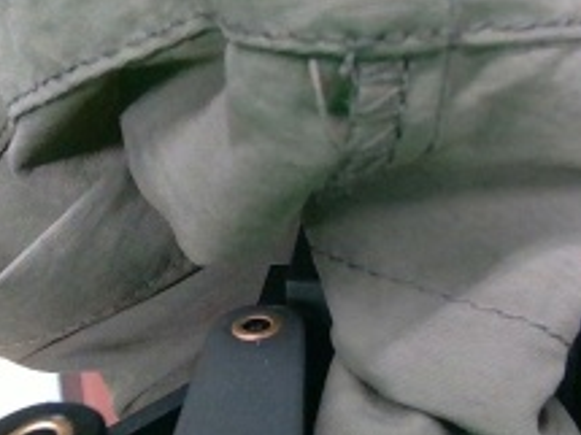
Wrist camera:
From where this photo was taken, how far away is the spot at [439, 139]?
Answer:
62 mm
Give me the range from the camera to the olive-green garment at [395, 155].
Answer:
63 mm
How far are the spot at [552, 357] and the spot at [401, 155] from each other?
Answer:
31 mm
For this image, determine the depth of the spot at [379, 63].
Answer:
57 mm
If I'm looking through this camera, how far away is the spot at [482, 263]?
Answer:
69 mm
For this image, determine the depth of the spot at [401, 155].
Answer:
63 mm
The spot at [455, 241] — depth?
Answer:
69 mm
